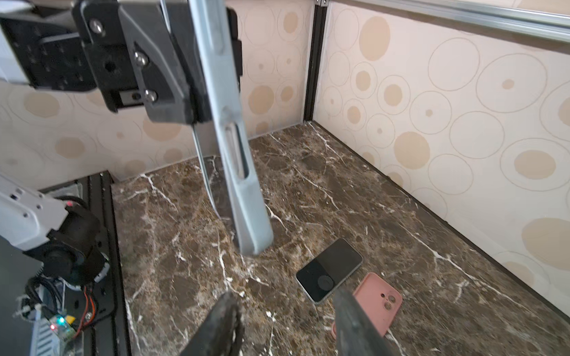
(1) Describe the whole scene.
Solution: A robot's workspace is seen from above, with a dark brown veined surface bordered by pale walls patterned with circles and ovals. Two flat, rounded rectangular items, one black and one pink, lie near the lower middle. Black and white robot parts fill the left side, with some wires at the lower left, and blurry dark gripper fingers show at the bottom edge.
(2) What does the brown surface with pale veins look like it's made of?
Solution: Marble or a marble-look material
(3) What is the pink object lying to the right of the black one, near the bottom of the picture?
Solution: It looks like a pink phone or phone case lying with its camera side up.
(4) Is point 181,72 or is the pink case at 380,300 the farther one from the camera?
Solution: the pink case at 380,300
